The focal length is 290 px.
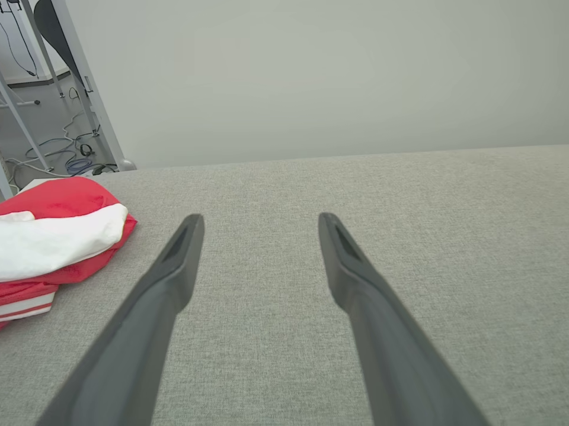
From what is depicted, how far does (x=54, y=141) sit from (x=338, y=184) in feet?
5.892

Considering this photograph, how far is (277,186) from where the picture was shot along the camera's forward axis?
392mm

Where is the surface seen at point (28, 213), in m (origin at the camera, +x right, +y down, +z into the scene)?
(-0.262, 0.001, 0.262)

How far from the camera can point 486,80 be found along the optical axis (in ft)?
1.968

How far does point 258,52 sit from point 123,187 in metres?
0.371

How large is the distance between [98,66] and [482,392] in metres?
0.773

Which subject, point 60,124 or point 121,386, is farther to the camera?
point 60,124

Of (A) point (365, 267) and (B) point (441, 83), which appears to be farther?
(B) point (441, 83)

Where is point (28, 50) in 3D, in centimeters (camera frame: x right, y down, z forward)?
(-191.9, -123.0, 184.9)

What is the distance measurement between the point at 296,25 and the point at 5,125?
2171 millimetres

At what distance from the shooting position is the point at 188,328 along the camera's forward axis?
234mm

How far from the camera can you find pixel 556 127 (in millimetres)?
667

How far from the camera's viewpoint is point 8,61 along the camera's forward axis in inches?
74.30

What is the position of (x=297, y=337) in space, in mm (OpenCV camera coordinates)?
(10, 98, 232)

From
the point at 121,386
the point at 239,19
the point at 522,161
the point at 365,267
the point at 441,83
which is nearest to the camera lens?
the point at 121,386

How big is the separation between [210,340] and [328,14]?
564 mm

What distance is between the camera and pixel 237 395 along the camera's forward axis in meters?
0.201

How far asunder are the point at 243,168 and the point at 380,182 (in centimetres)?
19.7

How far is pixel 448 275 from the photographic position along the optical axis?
0.277 meters

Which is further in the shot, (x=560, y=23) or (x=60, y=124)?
(x=60, y=124)

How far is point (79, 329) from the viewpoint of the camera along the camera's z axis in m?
0.230

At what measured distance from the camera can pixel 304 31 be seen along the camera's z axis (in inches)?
20.99

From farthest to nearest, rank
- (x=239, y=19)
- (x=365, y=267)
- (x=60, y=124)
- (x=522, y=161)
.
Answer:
(x=60, y=124) → (x=239, y=19) → (x=522, y=161) → (x=365, y=267)
